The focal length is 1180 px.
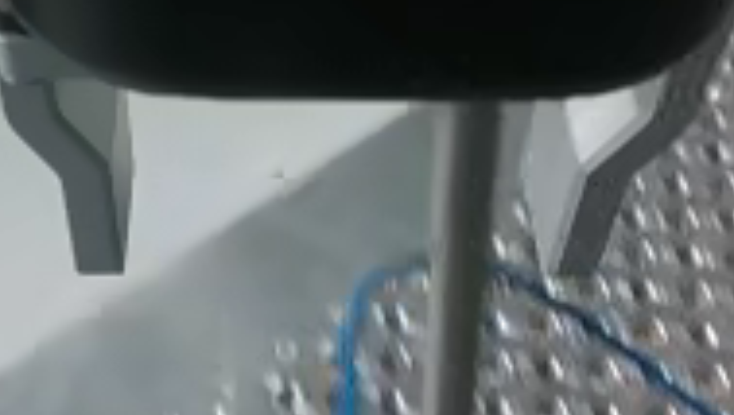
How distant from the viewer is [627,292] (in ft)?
1.160

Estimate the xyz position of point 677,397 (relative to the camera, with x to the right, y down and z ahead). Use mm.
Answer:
(81, 50, 323)

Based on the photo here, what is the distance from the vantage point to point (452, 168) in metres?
0.216

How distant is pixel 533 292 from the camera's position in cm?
35.3

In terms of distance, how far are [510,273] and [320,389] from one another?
6.9cm

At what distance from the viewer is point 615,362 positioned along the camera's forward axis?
1.106 ft

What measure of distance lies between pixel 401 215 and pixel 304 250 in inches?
1.31

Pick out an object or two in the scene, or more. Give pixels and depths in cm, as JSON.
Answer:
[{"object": "upright post", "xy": [464, 323], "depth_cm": 24.4}]

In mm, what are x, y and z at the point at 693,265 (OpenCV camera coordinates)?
(95, 17, 360)

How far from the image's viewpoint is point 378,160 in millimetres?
389

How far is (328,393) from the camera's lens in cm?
33.0

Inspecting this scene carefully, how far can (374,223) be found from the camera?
0.371 meters

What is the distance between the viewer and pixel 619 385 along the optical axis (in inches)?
13.07

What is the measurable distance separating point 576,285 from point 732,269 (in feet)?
0.154
